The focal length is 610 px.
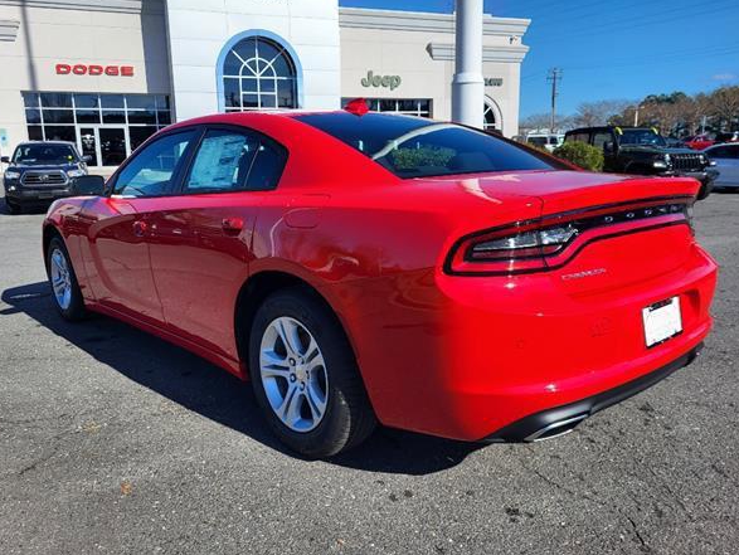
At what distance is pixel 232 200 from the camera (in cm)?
295

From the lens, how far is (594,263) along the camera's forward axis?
7.26 ft

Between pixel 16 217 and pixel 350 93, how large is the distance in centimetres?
2538

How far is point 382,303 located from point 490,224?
1.57 ft

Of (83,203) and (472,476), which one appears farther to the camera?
(83,203)

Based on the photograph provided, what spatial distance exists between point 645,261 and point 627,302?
27cm

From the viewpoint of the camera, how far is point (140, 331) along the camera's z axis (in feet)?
15.7

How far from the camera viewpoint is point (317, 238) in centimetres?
245

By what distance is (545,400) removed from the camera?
2084mm

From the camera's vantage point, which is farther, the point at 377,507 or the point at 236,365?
the point at 236,365

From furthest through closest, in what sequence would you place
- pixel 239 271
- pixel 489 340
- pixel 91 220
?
pixel 91 220, pixel 239 271, pixel 489 340

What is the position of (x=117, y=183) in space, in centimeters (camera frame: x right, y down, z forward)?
(-178, -67, 428)

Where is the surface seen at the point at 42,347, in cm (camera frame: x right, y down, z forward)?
(-242, 52, 446)

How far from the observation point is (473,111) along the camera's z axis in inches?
594

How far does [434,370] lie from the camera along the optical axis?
2128 mm

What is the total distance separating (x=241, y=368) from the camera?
10.1ft

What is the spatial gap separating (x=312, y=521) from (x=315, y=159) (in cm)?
154

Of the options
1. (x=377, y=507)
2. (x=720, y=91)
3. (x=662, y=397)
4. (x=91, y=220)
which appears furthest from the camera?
(x=720, y=91)

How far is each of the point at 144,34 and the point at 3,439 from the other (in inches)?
1293

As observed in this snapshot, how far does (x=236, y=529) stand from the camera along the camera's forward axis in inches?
90.6

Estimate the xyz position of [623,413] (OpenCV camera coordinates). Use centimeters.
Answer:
(132, 70, 316)

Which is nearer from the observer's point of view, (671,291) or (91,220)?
(671,291)

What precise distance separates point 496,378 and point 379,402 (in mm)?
510
